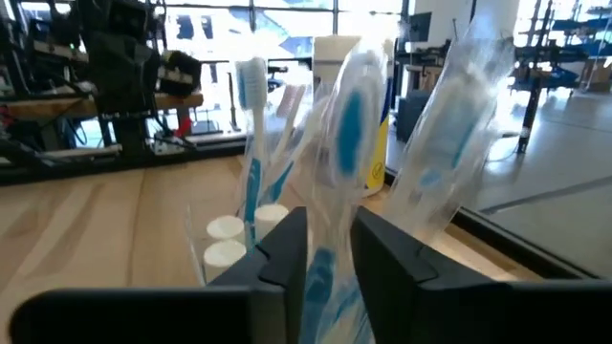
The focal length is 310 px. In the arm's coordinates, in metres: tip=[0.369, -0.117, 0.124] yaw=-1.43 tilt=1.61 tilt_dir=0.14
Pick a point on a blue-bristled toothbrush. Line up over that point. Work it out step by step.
Blue-bristled toothbrush: at (250, 68)
Spot straight below the gripper: (335, 279)
Gap right in the picture: about -0.040 m
Gap up in the picture: about 0.088 m
Picture right, in the arm's axes = (cos(yaw), sin(yaw)) = (cos(-1.43), sin(-1.43)) = (0.140, -0.990)
Picture up, in the arm's axes = (-sin(yaw), cos(yaw)) = (0.990, 0.140)
Move = gap right * picture right + gap up * picture up = -0.040 * (0.140, -0.990) + 0.088 * (0.990, 0.140) = (0.082, 0.052) m
New position = tip + move = (0.369, -0.117) + (0.082, 0.052) = (0.451, -0.065) m
Distance to move = sqrt(0.082^2 + 0.052^2) = 0.097 m
Already lined up (within 0.02 m)? 0.097 >= 0.02, so no
